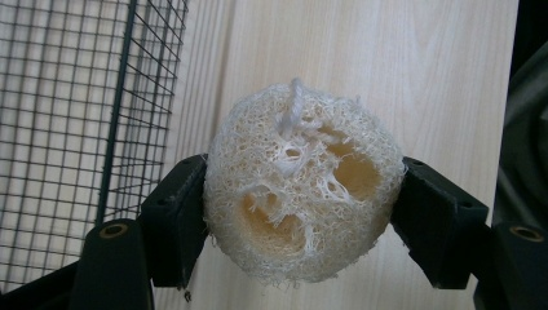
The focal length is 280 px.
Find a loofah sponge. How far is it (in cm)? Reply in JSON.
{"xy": [306, 169], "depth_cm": 7.8}
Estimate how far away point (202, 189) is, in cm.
8.5
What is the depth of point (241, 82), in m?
0.21
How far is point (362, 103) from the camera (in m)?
0.21
